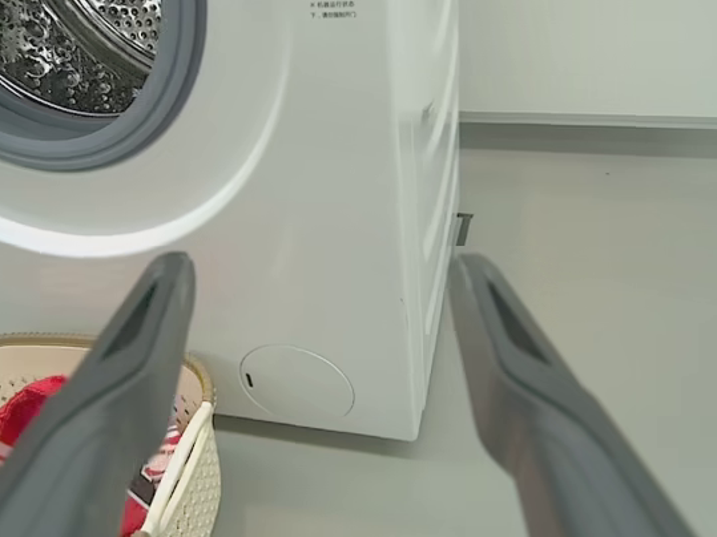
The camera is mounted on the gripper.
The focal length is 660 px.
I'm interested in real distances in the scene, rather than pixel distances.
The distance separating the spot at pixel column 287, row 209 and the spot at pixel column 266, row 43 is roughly twelve centimetres.
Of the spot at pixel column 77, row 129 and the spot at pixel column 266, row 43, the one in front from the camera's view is the spot at pixel column 266, row 43.
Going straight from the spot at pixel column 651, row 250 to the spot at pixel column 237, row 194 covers sixty centimetres.
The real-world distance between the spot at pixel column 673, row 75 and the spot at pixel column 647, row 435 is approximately fifty-five centimetres.
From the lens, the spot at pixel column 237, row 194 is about forty-seven centimetres away.
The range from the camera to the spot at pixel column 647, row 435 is sixty-three centimetres.
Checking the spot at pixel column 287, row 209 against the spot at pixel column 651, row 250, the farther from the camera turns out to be the spot at pixel column 651, row 250.
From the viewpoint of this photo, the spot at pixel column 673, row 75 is ninety-three centimetres away.
